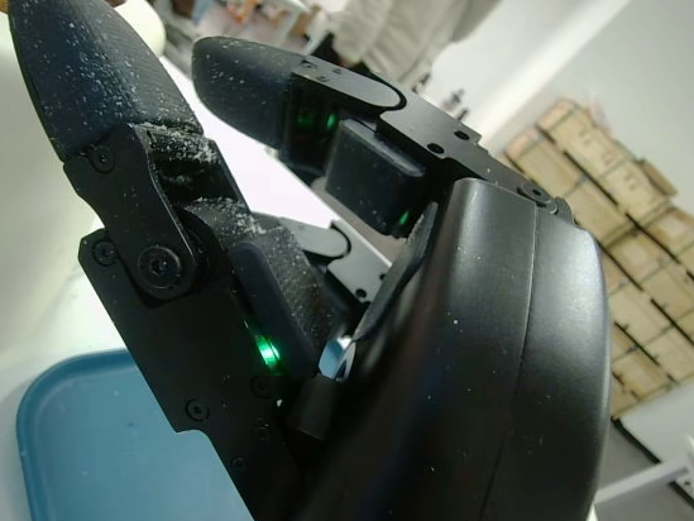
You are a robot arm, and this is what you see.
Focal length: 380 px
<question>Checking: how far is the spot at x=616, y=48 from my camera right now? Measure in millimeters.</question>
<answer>2515 millimeters</answer>
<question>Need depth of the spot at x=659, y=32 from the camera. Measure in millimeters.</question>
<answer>2412 millimeters</answer>
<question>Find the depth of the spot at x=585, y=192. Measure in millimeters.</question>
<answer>2774 millimeters</answer>
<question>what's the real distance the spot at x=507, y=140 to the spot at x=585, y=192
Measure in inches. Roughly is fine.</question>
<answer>27 inches</answer>
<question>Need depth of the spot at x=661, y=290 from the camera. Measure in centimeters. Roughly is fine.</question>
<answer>279 centimeters</answer>
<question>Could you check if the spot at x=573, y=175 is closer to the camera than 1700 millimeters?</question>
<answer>No</answer>
